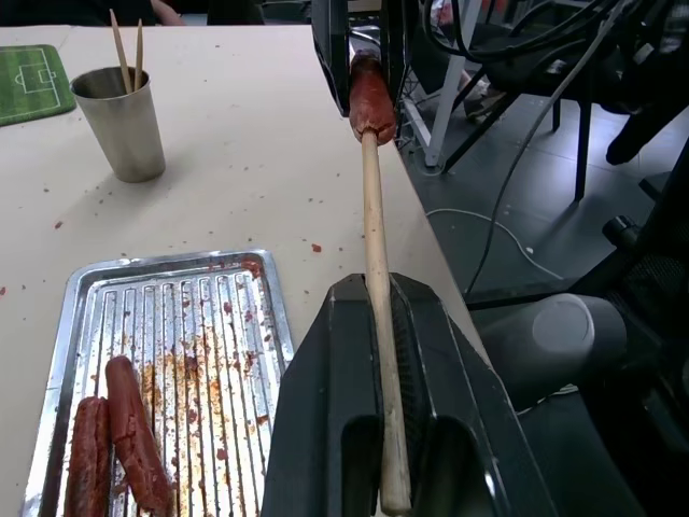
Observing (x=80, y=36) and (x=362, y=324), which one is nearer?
(x=362, y=324)

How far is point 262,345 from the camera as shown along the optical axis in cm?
26.6

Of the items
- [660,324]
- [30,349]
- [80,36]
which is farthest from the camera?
[80,36]

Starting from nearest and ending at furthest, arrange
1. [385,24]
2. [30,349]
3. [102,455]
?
[385,24] → [102,455] → [30,349]

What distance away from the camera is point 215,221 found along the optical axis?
1.154 ft

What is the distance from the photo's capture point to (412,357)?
68mm

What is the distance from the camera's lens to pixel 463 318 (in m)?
0.289

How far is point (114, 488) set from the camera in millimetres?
206

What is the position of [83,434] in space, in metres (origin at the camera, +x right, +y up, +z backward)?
(-0.130, -0.088, -0.214)

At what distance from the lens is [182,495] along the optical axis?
20.7 cm

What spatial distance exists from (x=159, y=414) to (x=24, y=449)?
2.71 inches

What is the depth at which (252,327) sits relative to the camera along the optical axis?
274 millimetres

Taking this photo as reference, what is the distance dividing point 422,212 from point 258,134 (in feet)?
0.650

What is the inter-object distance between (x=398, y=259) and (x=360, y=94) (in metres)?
0.183

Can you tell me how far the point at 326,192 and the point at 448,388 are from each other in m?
0.332

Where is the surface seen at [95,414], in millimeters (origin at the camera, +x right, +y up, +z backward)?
(-128, -80, -221)

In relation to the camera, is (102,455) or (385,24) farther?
(102,455)

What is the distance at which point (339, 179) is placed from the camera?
39.6cm

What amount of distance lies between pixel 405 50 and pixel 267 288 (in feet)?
0.603

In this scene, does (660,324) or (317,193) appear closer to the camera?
(317,193)

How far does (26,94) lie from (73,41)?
192 mm

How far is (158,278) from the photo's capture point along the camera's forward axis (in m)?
0.301

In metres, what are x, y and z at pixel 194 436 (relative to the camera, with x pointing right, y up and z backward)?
(-0.077, -0.094, -0.226)
